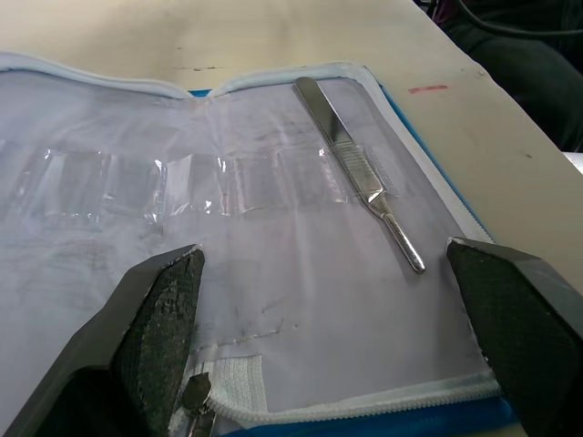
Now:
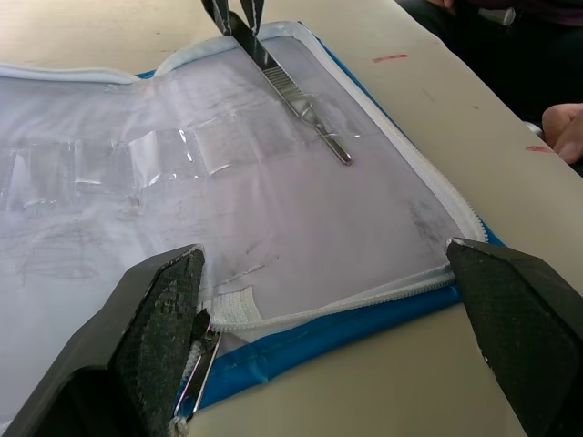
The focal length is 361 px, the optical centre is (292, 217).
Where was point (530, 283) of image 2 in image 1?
on the gripper
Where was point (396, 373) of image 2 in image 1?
out of view
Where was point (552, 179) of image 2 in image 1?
out of view
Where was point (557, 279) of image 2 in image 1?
on the gripper
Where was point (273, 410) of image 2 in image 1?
out of view
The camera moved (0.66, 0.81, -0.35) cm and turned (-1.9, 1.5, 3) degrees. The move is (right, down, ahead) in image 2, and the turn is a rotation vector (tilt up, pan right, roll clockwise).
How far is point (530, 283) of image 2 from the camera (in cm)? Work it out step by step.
Match in image 1: it moves with the camera, so can't triangulate
Estimated depth: about 6.7 cm
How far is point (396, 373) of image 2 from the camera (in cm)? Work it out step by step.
Match in image 1: out of view, so can't triangulate
Estimated depth: about 8.1 cm
